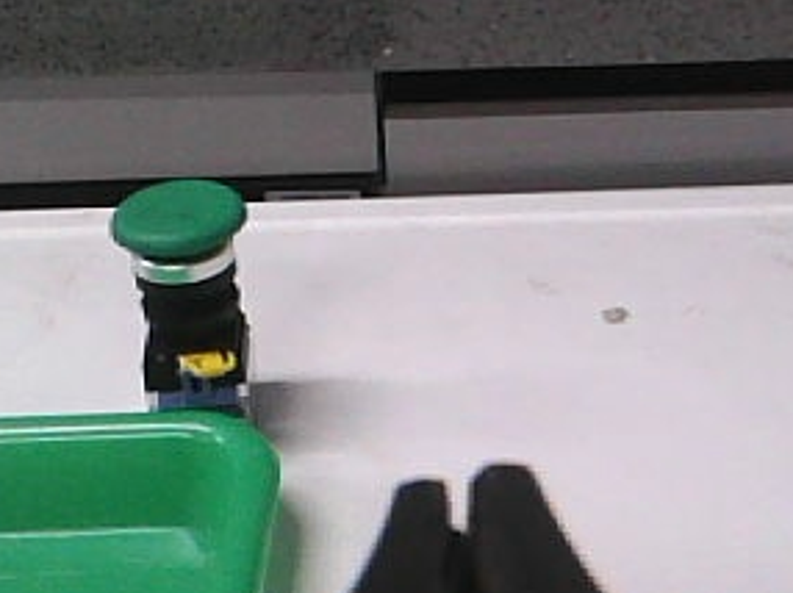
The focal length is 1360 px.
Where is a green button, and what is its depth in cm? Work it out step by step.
Position in the image: (178, 220)
Edges: (112, 220), (242, 220)
Size in pixels = 242 − 112 = 130 px
Physical size ≈ 3.7 cm
Distance from the camera = focal length × physical size ÷ size in pixels = 1360 × 3.7 ÷ 130 = 38.7 cm
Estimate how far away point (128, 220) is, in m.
0.39
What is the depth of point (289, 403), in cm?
43.9
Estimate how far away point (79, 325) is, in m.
0.49
